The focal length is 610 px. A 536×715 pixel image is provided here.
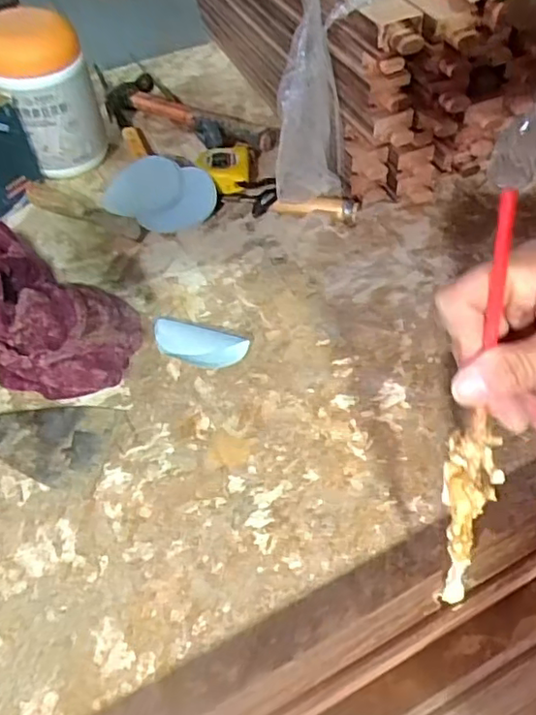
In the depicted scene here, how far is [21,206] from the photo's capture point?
75.3cm

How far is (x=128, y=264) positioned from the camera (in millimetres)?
670

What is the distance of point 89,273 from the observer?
674mm

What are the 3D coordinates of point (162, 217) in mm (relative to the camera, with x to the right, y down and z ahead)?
(-119, -157, 703)

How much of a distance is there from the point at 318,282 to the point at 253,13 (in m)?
0.40

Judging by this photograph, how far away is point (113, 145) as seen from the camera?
81.9cm

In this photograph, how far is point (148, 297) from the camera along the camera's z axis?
2.098 ft

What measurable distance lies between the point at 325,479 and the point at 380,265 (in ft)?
0.86

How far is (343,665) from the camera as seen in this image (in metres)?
0.36

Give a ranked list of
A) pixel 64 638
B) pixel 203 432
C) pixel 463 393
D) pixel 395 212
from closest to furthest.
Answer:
1. pixel 463 393
2. pixel 64 638
3. pixel 203 432
4. pixel 395 212

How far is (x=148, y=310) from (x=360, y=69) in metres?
0.31

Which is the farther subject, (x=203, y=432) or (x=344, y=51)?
(x=344, y=51)

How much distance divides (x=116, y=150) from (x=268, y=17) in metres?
0.25

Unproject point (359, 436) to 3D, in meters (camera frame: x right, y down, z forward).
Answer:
(0.078, 0.068, 0.516)

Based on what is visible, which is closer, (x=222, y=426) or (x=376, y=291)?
(x=222, y=426)

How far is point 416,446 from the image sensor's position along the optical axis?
1.660 feet

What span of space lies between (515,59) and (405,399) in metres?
0.36

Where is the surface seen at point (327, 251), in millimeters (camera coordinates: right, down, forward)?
(64, -113, 661)

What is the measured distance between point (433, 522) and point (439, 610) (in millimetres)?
91

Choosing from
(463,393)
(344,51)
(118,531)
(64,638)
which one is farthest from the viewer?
(344,51)

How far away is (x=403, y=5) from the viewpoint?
56.6 centimetres

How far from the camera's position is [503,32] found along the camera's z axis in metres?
0.57

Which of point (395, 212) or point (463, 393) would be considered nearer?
point (463, 393)
